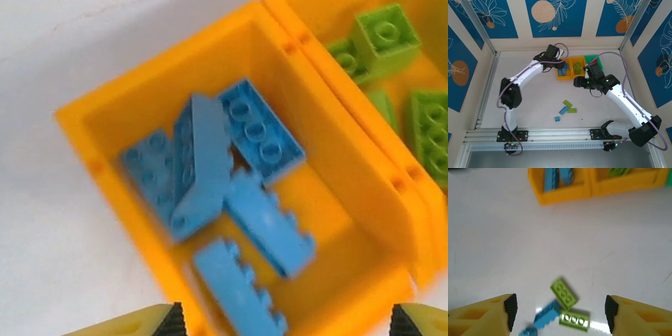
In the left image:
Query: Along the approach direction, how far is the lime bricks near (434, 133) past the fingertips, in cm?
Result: Roughly 19.1 centimeters.
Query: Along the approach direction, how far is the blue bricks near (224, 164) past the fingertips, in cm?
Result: Roughly 13.8 centimeters.
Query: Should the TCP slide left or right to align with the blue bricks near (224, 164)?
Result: Left.
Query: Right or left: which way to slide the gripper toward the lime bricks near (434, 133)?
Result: Right.
